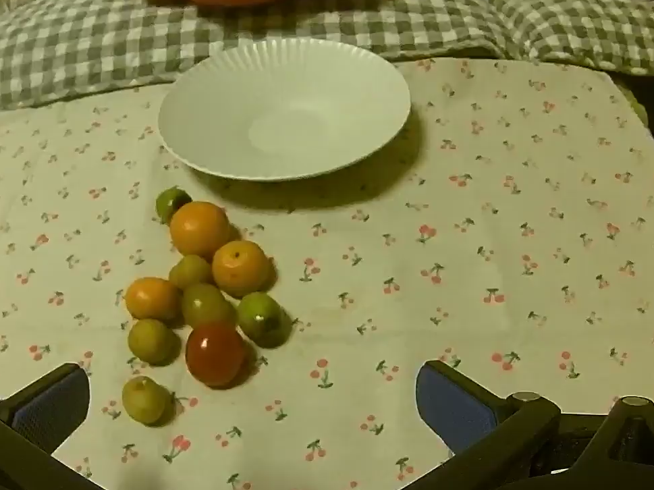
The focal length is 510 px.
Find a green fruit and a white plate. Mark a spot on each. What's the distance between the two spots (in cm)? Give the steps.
Green fruit: at (206, 304), depth ≈ 30.3 cm
White plate: at (277, 109), depth ≈ 45.1 cm
Gap across the image ≈ 16.8 cm
Depth gap = 45.1 - 30.3 = 14.8 cm
Total distance = √(gap across the image² + depth gap²) = √(16.8² + 14.8²) = 22.4 cm
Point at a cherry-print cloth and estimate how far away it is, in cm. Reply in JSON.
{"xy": [524, 240], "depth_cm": 31.8}
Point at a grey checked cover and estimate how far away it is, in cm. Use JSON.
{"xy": [558, 21], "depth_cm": 44.7}
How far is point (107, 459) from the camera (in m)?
0.26
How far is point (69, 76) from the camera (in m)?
0.52
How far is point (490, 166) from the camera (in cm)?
37.4
